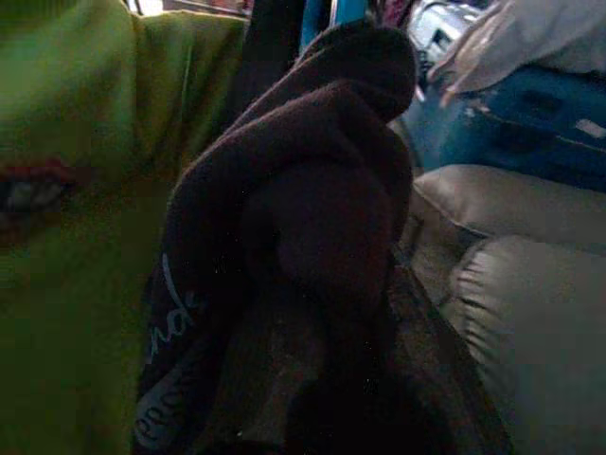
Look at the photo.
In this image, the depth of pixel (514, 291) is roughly 340 mm.
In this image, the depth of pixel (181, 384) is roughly 86 mm.
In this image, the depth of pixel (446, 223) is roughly 442 mm.
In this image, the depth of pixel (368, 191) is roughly 63 mm.
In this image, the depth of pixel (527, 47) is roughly 480 mm.
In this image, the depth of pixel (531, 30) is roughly 465 mm.
